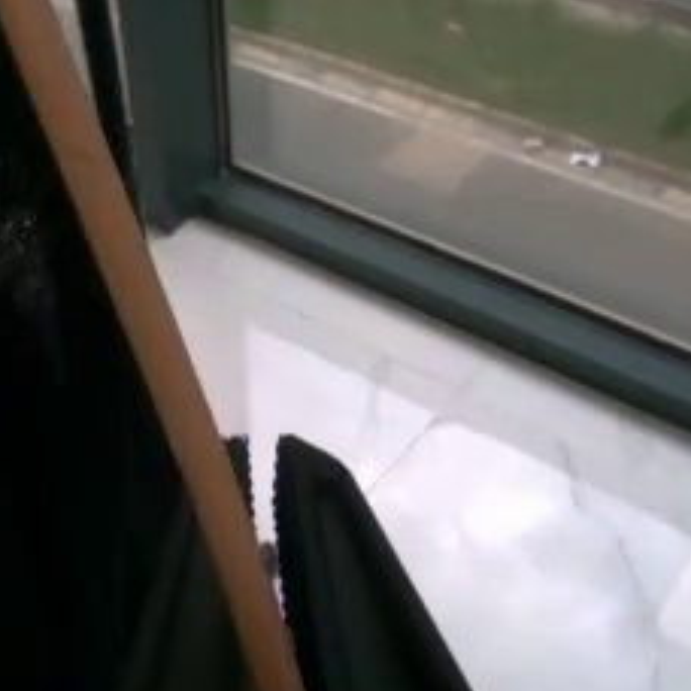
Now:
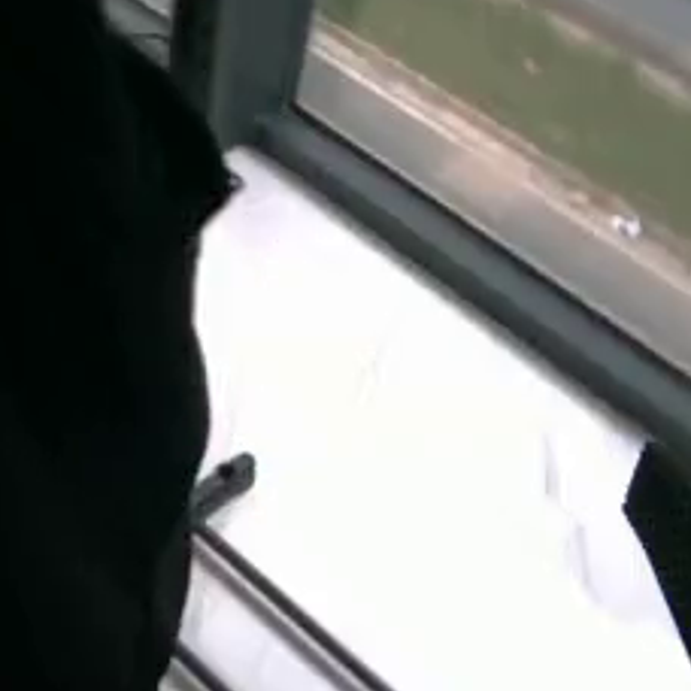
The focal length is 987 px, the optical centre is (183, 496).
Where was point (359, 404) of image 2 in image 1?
[362, 423]
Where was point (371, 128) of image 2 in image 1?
[305, 137]
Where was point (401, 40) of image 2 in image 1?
[313, 46]
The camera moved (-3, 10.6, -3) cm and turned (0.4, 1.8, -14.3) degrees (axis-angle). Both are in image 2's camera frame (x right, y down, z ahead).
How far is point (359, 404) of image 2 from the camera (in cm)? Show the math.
Same point in image 1: (362, 423)
Lens distortion: small
With the camera's turn undone = (362, 423) rotated by (-0.4, -1.8, 14.3) degrees = (342, 473)
Parallax in y = 473 - 404 = 69 px
Pixels from centre = 473 - 496 = -23 px
Depth = (focal length · move down - pixels from centre · move ahead) / parallax = (987 · 10.6 - (-23) · (-3)) / 69 = (10462.2 - 69) / 69 = 10393.2 / 69 = 150.6 cm
